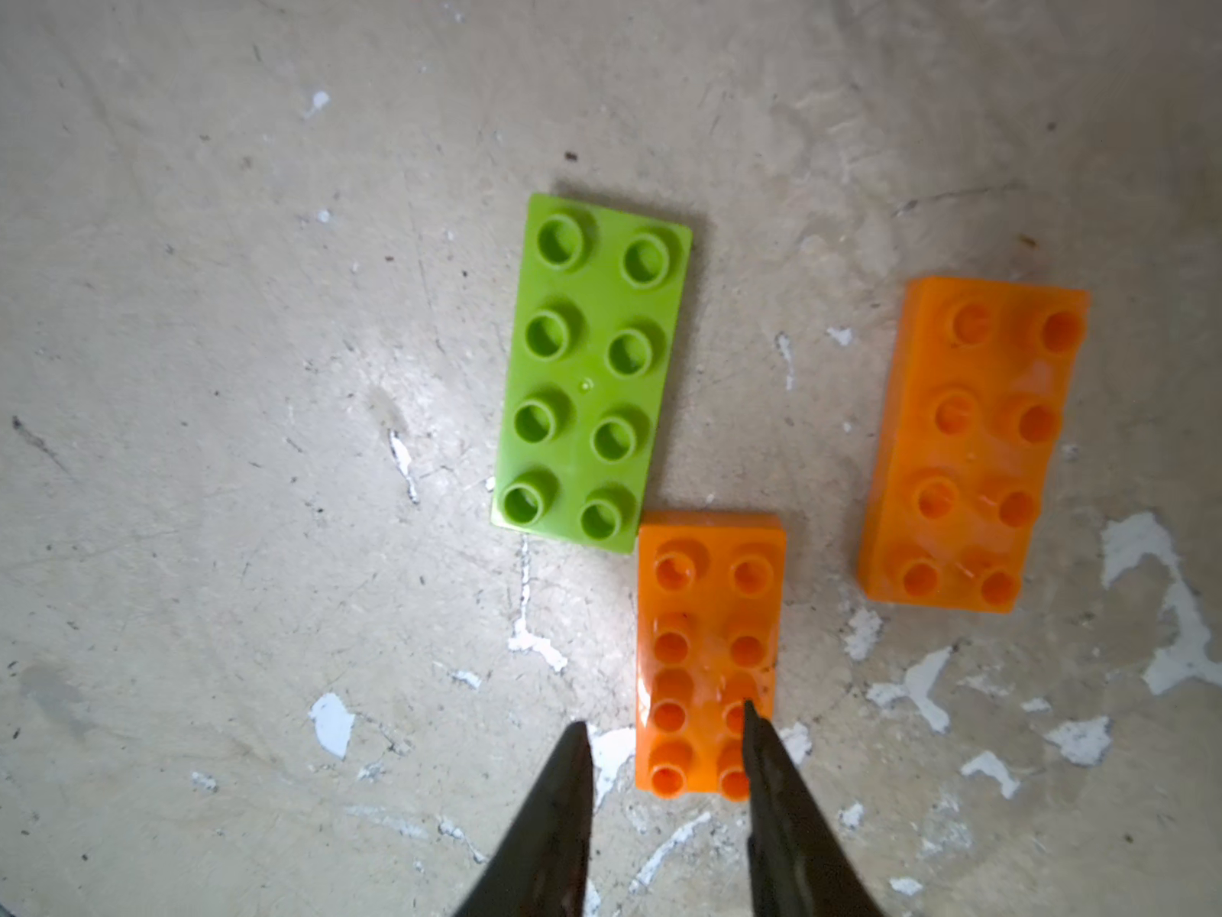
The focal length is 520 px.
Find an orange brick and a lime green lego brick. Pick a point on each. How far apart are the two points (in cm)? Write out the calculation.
Orange brick: pixel (990, 338), depth ≈ 9.5 cm
Lime green lego brick: pixel (602, 265), depth ≈ 9.9 cm
Difference across the image ≈ 7.3 cm
Depth difference = 9.9 − 9.5 = 0.4 cm
Total distance = √(difference across the image² + depth difference²) = √(7.3² + 0.4²) = 7.3 cm
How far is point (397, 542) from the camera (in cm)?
12.3
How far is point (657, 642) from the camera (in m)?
0.11
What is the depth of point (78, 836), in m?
0.15
